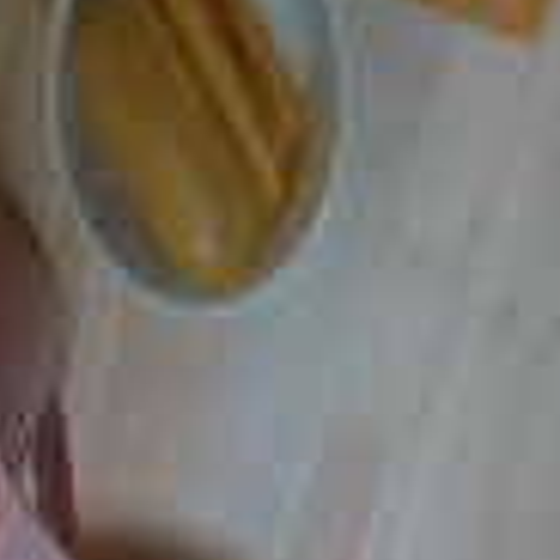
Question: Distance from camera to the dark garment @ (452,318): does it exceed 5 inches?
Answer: not in frame

